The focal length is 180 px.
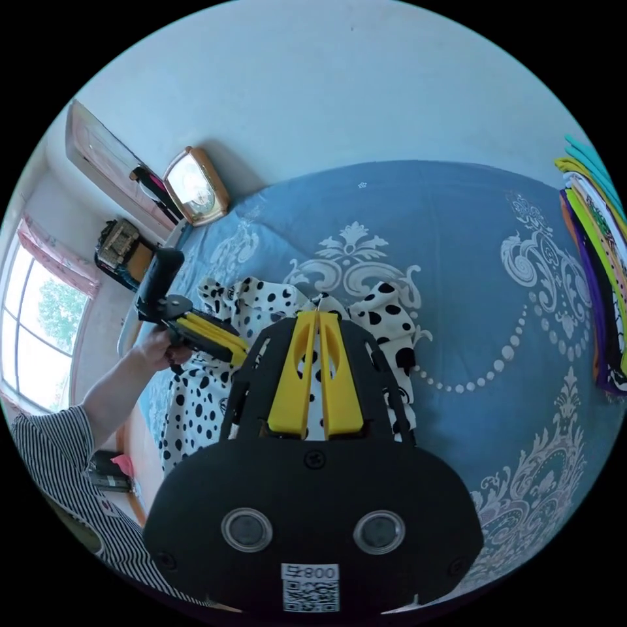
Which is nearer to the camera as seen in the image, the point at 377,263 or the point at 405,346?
the point at 405,346

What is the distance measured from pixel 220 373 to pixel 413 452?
0.460 m

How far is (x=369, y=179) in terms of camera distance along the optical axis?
0.443 metres

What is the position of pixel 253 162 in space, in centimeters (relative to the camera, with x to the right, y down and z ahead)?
(-28.5, -70.9, 62.3)

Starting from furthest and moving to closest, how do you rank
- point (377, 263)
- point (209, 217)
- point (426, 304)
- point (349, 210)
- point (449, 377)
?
point (209, 217), point (349, 210), point (377, 263), point (426, 304), point (449, 377)

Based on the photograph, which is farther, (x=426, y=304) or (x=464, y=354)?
(x=426, y=304)

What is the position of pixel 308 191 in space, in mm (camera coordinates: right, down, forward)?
(-27, -444, 549)

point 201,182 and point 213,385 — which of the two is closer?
point 213,385

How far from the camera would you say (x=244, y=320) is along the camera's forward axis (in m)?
0.432

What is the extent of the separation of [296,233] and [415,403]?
486 mm

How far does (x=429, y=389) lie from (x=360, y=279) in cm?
22.8

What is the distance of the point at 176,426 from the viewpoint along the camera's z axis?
39.8 cm

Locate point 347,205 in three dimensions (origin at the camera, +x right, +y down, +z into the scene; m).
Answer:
(0.084, -0.307, 0.439)

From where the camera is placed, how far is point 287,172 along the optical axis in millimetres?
642

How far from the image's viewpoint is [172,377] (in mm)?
500

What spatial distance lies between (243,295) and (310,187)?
17.78 inches

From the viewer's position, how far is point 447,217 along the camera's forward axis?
0.993 feet

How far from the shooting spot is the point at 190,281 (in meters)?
0.702

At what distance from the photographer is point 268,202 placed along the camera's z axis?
64.1 centimetres

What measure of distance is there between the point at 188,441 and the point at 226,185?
1.143 meters

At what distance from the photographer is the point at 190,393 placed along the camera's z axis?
0.430 metres

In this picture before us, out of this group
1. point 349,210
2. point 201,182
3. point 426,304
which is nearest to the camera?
point 426,304

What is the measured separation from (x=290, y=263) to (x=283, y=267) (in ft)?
0.079
